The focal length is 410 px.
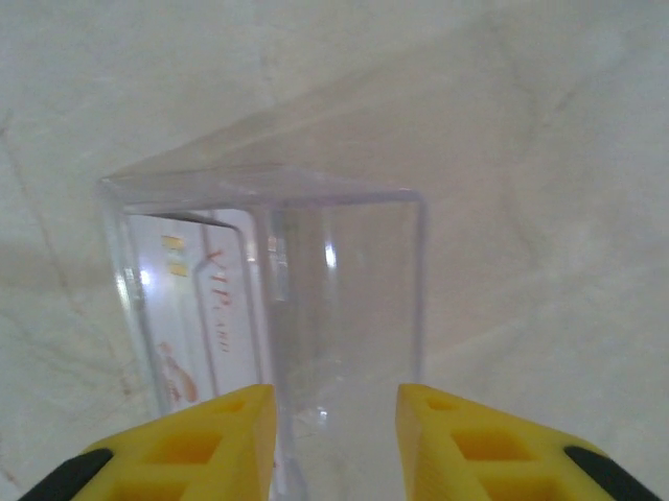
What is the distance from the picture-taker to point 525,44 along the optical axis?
0.147m

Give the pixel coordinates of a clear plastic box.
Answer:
[345, 198]

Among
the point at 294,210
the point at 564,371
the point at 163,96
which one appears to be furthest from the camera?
the point at 564,371

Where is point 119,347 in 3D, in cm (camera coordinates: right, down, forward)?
(-7.5, 3.4, 14.7)

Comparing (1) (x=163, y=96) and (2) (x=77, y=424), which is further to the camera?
(2) (x=77, y=424)

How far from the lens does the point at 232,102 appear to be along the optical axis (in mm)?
131

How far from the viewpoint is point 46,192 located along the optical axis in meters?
0.126

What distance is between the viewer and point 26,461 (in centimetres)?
15.2

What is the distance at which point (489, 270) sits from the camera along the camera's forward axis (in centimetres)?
17.3

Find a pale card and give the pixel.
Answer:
(199, 313)

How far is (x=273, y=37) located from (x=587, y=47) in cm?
11.8

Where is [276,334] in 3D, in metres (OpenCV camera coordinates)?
(-0.021, 0.032, 0.159)

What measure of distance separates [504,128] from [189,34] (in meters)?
0.115

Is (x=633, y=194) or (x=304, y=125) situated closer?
(x=304, y=125)

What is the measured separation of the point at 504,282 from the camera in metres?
0.177

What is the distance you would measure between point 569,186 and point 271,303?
0.430ft

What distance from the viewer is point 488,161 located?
158mm

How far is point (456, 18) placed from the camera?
139 mm

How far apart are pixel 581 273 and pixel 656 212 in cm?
4.4
